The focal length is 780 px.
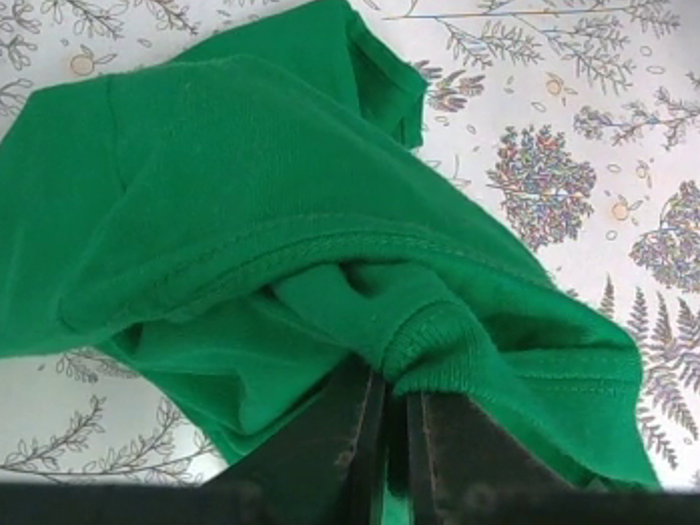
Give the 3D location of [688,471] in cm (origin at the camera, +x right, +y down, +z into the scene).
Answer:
(17.4, 10.8, 38.7)

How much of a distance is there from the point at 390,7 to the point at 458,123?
0.213 ft

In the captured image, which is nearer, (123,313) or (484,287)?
(484,287)

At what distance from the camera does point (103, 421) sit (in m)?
0.324

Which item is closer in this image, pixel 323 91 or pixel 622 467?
pixel 622 467

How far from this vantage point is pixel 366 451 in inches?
3.58

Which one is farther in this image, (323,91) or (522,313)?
(323,91)

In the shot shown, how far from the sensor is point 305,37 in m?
0.343

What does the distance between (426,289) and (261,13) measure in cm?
26.5

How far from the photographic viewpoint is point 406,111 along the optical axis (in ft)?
1.155

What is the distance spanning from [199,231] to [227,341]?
27 millimetres

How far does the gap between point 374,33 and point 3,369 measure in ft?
0.717

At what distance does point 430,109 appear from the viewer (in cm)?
37.4

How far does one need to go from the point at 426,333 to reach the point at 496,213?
268 mm

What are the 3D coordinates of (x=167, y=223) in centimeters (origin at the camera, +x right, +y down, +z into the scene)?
(-4.0, -0.9, 17.8)

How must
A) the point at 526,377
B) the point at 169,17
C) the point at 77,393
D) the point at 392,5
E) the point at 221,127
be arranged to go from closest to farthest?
1. the point at 526,377
2. the point at 221,127
3. the point at 77,393
4. the point at 169,17
5. the point at 392,5

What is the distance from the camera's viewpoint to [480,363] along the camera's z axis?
120mm

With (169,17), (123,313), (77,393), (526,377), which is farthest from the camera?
(169,17)

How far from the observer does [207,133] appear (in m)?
0.194

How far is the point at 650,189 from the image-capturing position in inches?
15.74

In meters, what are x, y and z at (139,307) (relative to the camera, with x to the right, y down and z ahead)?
(-0.042, 0.009, 0.160)

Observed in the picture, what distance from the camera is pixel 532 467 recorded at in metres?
0.084

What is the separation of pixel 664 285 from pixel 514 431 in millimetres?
300
